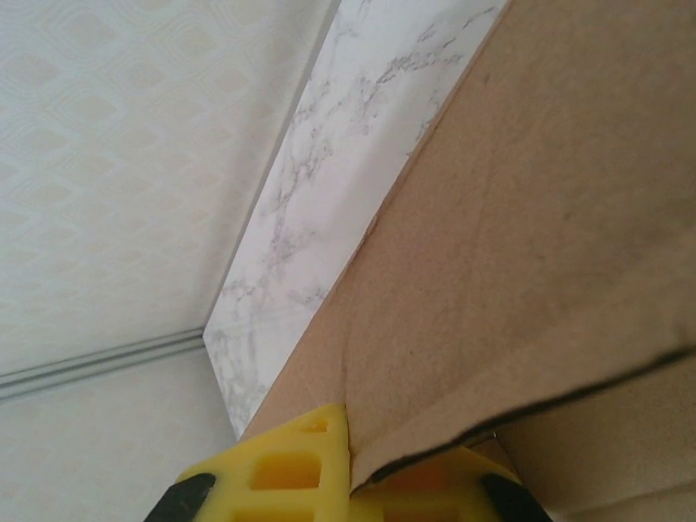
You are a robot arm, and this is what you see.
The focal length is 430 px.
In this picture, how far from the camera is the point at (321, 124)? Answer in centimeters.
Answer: 35.7 cm
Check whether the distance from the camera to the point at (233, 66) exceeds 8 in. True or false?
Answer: true
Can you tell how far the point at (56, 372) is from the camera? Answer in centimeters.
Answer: 67.4 cm
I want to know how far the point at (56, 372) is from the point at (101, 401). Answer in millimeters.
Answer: 84 mm
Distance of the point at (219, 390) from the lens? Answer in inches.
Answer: 31.1 in
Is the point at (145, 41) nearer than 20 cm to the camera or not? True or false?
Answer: false
